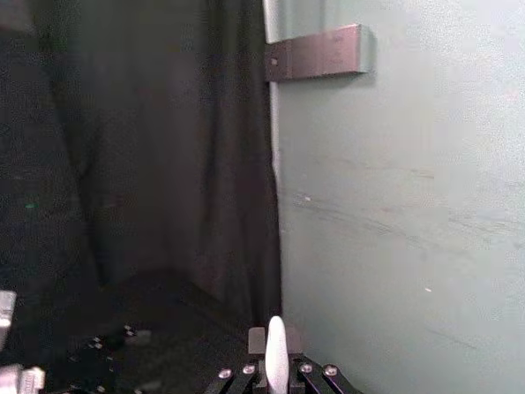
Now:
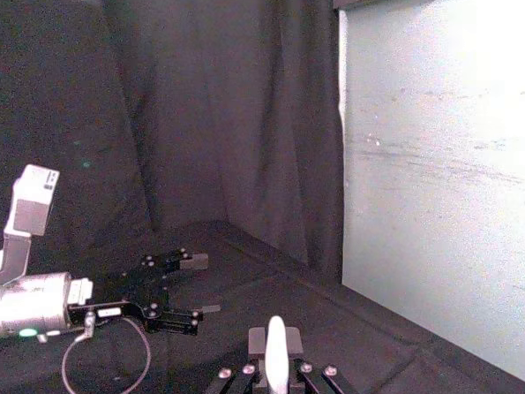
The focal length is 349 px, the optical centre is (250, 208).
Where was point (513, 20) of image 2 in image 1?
[405, 113]
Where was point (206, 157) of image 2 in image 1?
[150, 211]
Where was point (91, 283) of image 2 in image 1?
[42, 372]
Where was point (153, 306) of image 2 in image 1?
[101, 389]
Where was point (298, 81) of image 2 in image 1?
[237, 141]
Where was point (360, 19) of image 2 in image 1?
[289, 92]
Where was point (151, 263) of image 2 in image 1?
[98, 345]
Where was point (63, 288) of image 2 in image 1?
[15, 382]
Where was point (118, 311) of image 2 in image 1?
out of view
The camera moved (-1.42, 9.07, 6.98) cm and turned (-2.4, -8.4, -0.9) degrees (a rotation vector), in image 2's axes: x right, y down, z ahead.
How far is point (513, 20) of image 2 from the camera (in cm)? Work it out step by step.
Same point in image 1: (405, 113)
Lens distortion: small
Without the rotation = (405, 113) rotated by (2.4, 8.4, 0.9) degrees = (475, 92)
Shift in y = 92 - 20 = 72 px
Pixels from centre = 92 - 208 = -116 px
Depth = (focal length × move down - pixels from centre × move ahead) / shift = (349 × 9.07 - (-116) × 6.98) / 72 = (3165.43 - (-809.68)) / 72 = 3975.11 / 72 = 55.2 cm
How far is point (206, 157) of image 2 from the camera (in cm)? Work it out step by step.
Same point in image 1: (150, 211)
Lens distortion: small
Without the rotation = (150, 211) rotated by (2.4, 8.4, 0.9) degrees = (204, 195)
Shift in y = 195 - 157 = 38 px
Pixels from centre = 195 - 208 = -13 px
Depth = (focal length × move down - pixels from centre × move ahead) / shift = (349 × 9.07 - (-13) × 6.98) / 38 = (3165.43 - (-90.74)) / 38 = 3256.17 / 38 = 85.7 cm
